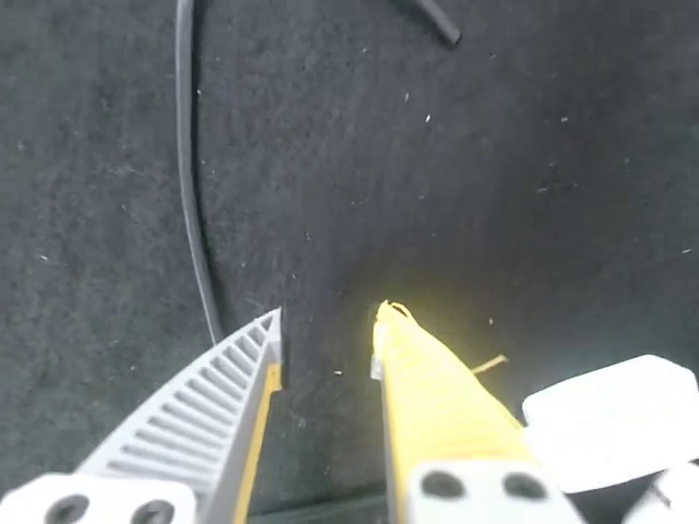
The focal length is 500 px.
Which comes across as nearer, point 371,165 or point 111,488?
point 111,488

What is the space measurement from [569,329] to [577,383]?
0.018m

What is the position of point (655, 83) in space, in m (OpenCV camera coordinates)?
(0.102, -0.055, 0.159)

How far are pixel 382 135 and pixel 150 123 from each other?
0.228 feet

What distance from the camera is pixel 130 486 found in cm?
7.1

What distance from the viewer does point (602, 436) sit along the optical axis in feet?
0.506

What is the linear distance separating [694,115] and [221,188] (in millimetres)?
153

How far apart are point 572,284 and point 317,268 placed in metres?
0.084

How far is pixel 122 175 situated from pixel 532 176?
0.414 feet

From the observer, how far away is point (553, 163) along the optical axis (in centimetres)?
15.9

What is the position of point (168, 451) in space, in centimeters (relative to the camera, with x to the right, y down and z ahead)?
(-2.8, 3.2, 8.2)

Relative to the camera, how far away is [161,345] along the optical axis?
0.154 metres

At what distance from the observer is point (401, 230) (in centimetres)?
15.7

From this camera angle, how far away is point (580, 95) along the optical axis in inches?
6.19

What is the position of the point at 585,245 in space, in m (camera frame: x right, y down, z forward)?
(0.081, -0.003, 0.162)

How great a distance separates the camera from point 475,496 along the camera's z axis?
0.070 meters

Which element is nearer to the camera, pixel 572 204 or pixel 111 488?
pixel 111 488

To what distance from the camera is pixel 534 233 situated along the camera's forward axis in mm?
160

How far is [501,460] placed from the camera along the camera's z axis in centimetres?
7.6

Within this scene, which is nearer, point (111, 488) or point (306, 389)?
point (111, 488)

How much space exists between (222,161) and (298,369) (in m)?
0.069
